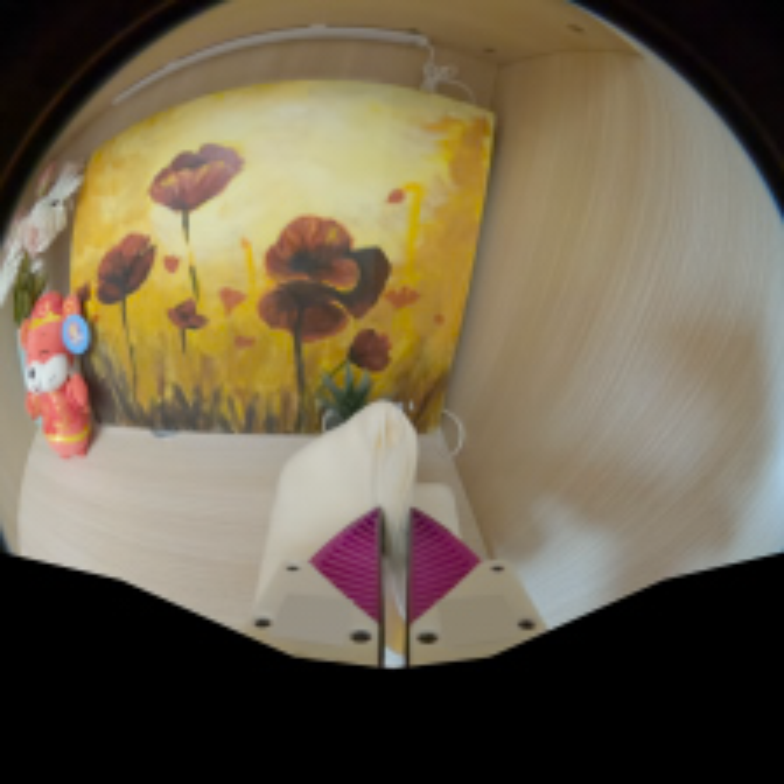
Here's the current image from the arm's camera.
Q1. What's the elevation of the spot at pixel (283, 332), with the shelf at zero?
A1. About 5.1 inches.

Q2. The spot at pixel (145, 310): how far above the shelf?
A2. About 6.1 inches.

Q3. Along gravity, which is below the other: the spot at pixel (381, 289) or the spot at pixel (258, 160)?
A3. The spot at pixel (381, 289).

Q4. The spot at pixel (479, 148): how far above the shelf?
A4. About 13.2 inches.

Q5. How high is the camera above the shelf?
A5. About 11.2 inches.

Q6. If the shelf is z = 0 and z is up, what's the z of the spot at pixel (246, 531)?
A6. About 0.0 inches.

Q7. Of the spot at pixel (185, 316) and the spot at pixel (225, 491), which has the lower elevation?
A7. The spot at pixel (225, 491).

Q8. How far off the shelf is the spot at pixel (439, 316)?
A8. About 6.1 inches.

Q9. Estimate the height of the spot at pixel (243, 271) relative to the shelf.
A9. About 7.4 inches.

